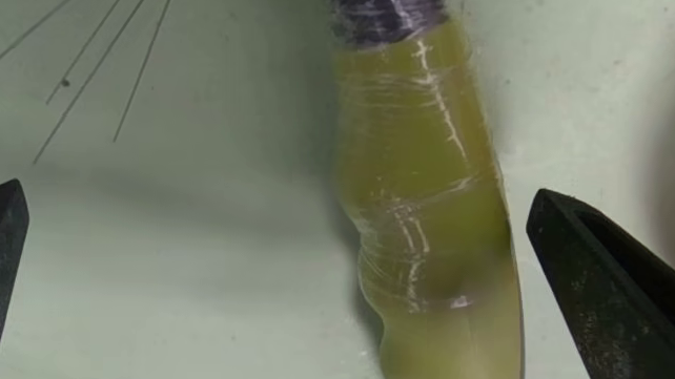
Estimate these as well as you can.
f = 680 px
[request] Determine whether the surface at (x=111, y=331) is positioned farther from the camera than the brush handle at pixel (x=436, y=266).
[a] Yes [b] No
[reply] a
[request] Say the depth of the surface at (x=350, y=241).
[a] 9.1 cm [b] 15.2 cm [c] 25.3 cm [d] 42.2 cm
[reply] b
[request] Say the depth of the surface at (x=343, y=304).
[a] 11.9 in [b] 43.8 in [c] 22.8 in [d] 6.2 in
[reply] d
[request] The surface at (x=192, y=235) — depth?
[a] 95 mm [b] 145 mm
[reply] b
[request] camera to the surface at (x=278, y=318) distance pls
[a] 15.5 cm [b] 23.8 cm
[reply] a
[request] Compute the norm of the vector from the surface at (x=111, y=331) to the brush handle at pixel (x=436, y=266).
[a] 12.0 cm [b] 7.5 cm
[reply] b
